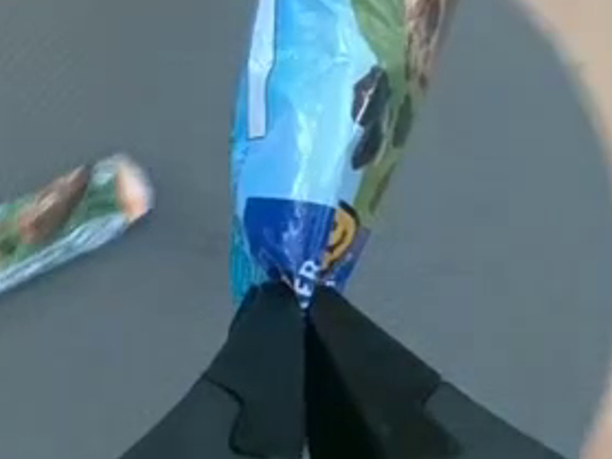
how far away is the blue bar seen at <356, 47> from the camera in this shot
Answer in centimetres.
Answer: 10.7 centimetres
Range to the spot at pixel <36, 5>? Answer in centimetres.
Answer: 34.2 centimetres
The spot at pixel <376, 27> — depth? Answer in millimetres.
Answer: 109 millimetres
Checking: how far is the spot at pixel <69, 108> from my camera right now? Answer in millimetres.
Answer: 338 millimetres
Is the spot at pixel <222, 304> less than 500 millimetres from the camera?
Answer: yes
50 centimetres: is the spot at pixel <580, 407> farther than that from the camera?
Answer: no
